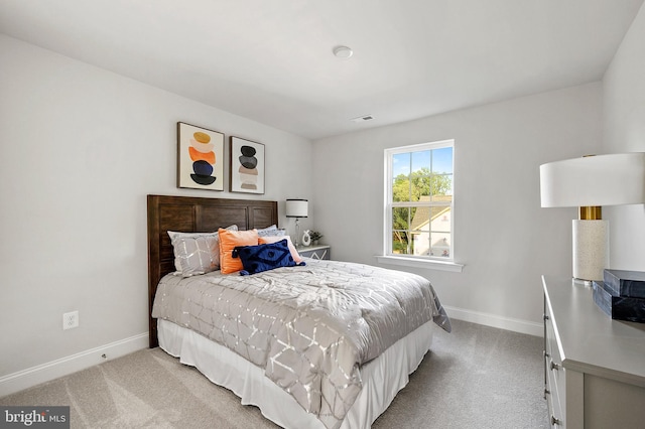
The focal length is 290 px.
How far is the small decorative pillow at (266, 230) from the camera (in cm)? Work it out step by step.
Endpoints: (258, 234), (277, 228)
Actual size ≈ 24.4 cm
Size in pixels = √((277 - 258)² + (234 - 228)²) = 20 px
Depth = focal length · actual size / size in pixels = 290 · 24.4 / 20 = 353.8 cm
